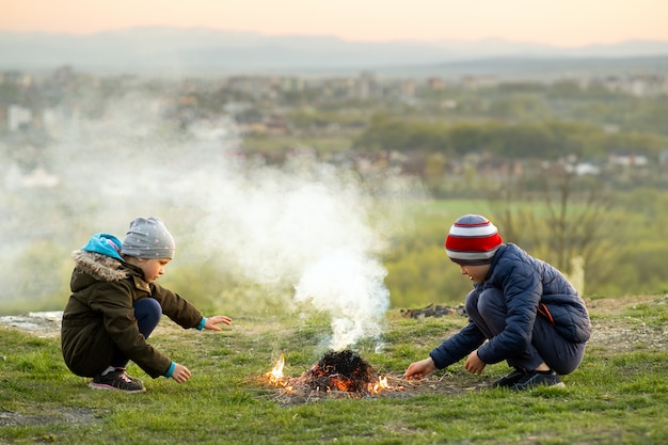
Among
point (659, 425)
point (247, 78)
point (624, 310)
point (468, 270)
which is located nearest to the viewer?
point (659, 425)

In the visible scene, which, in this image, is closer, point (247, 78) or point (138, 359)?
point (138, 359)

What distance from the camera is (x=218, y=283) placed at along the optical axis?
41.8 meters

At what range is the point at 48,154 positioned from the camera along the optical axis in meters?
48.7

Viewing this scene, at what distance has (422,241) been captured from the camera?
217ft

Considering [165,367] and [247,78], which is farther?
[247,78]

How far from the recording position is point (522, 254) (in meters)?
7.55

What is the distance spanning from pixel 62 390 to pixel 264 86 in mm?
68799

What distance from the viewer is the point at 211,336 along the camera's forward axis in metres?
11.3

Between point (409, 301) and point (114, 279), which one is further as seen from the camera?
point (409, 301)

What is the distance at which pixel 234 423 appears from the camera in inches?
286

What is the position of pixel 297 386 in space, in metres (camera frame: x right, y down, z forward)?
(-0.31, 1.37, 8.23)

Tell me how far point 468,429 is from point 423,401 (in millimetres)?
1144

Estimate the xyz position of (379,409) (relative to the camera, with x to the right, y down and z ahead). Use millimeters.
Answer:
(342, 1409, 7473)

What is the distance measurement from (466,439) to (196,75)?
61679 mm

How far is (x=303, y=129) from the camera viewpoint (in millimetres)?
73250

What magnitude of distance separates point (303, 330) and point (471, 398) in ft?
12.4

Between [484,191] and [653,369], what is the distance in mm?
62267

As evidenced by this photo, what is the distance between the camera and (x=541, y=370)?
7.84 m

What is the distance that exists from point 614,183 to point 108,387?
7483cm

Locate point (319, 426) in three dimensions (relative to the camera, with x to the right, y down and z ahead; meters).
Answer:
(-0.10, 1.46, 7.10)

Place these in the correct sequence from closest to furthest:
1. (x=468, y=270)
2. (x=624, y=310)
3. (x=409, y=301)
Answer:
(x=468, y=270)
(x=624, y=310)
(x=409, y=301)

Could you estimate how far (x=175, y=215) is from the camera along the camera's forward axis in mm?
25203
